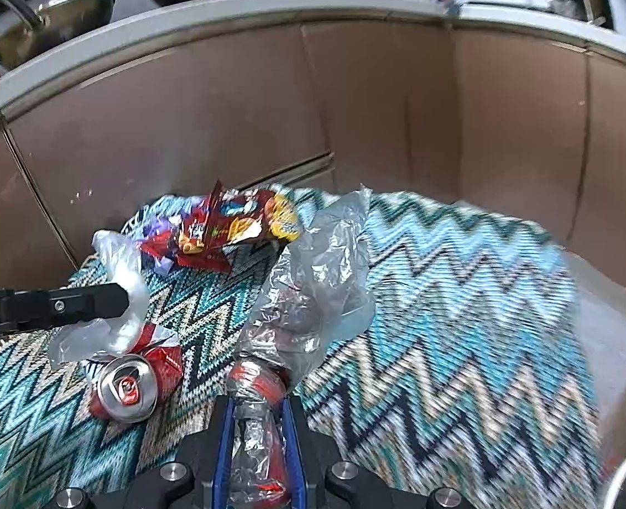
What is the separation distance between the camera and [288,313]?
116 mm

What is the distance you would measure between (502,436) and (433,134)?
0.979m

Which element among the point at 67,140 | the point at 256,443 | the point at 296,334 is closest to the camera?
the point at 256,443

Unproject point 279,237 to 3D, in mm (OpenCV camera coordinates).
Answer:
(-31, -16, 317)

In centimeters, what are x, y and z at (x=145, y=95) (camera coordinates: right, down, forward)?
(-25.8, -27.8, 47.2)

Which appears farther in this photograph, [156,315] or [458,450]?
[156,315]

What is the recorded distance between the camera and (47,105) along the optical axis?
0.371m

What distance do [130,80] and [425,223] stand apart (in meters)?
0.485

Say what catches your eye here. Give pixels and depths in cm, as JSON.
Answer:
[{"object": "crumpled bottle", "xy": [262, 395], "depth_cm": 10.4}]

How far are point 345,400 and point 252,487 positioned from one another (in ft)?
0.432

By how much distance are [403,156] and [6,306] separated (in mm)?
959

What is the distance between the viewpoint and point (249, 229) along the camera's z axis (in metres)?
0.307

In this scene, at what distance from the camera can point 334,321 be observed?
118 millimetres

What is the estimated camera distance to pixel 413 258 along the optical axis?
319mm

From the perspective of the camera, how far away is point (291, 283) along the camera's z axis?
12.0cm

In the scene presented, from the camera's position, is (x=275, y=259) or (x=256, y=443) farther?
(x=275, y=259)

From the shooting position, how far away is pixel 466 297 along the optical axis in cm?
26.7

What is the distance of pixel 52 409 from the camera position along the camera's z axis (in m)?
0.216
